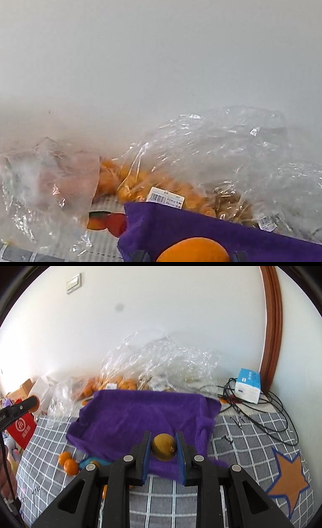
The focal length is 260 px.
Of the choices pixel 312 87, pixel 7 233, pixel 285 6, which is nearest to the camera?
pixel 7 233

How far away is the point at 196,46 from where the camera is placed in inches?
16.86

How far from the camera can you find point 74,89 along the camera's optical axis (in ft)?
1.48

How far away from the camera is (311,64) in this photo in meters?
0.43

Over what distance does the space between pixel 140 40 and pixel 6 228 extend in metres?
0.35

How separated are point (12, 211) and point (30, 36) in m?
0.32

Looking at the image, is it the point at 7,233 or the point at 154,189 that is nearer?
the point at 7,233

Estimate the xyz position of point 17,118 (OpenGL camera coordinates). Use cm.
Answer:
(-29.0, 4.1, -46.8)

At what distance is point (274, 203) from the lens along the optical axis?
1.345ft

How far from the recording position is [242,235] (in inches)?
13.77

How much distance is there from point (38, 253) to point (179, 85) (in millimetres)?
342

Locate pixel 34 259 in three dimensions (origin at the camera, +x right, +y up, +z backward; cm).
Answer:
(-15.7, -14.1, -25.2)

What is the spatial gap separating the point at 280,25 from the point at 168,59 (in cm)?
21.3

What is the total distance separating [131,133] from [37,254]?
0.27 m

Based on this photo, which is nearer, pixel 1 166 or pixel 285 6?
pixel 1 166

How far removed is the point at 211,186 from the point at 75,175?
231 mm

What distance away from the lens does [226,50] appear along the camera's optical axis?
1.405ft

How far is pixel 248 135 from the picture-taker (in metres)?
0.44

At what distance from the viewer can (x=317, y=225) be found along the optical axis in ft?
1.40

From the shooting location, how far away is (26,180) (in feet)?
1.04

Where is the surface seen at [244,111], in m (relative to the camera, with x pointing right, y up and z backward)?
(0.152, 0.041, -0.457)

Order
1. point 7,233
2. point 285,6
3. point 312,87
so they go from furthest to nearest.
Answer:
1. point 312,87
2. point 285,6
3. point 7,233

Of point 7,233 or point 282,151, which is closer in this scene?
point 7,233
